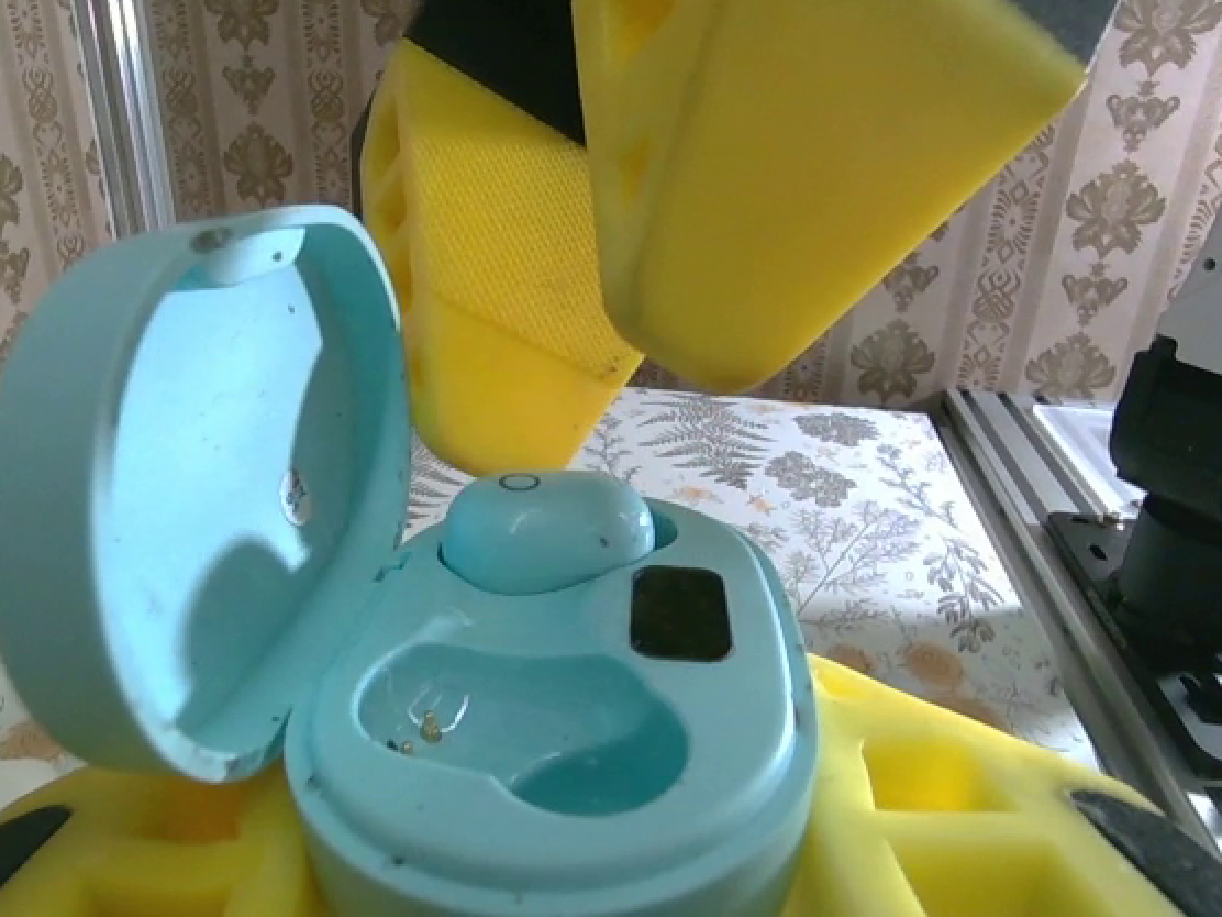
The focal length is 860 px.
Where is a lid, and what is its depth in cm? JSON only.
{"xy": [198, 467], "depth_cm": 6.7}
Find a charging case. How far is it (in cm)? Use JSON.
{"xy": [590, 742], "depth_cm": 6.4}
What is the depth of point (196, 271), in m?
0.06
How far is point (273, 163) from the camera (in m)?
0.76
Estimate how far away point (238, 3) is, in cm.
71.4
